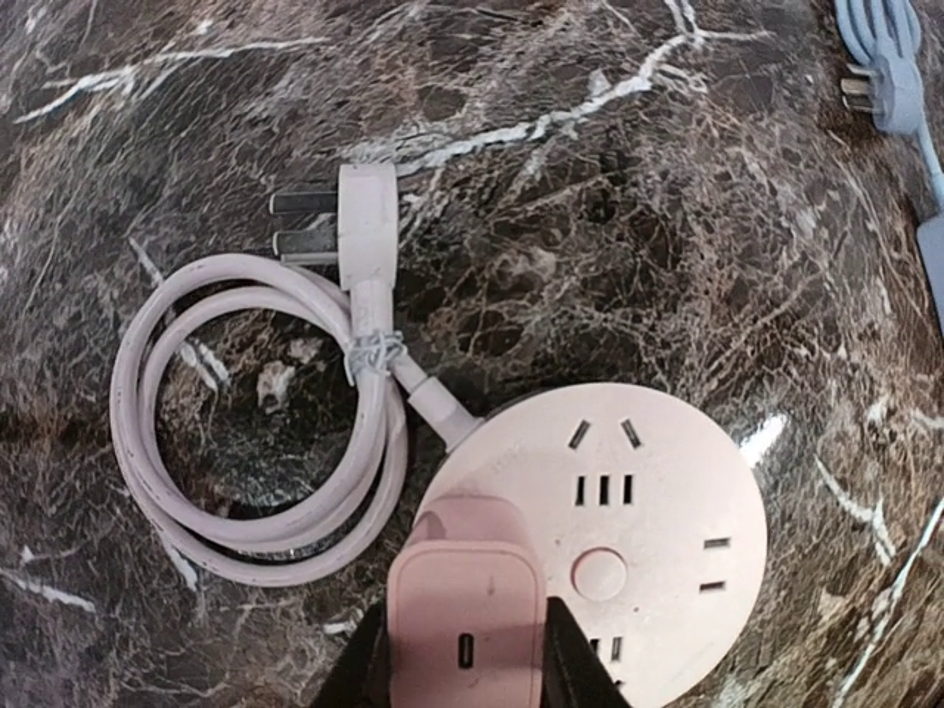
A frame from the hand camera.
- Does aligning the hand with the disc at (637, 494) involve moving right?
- yes
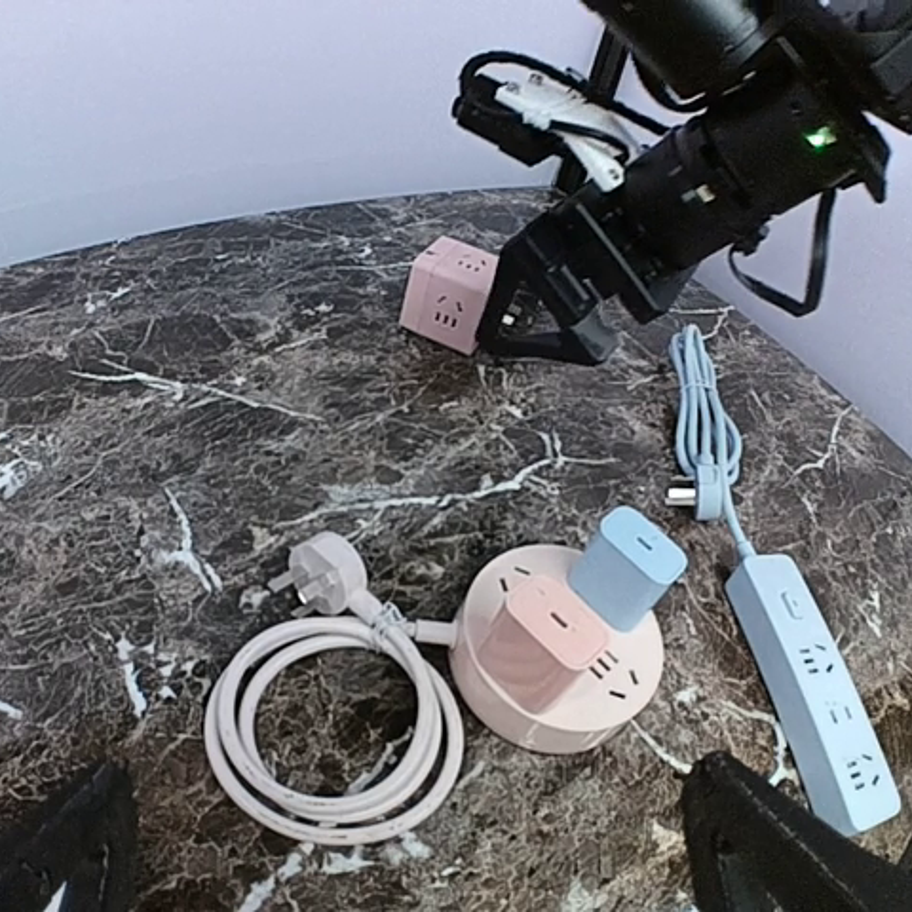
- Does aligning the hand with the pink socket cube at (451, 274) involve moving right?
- yes
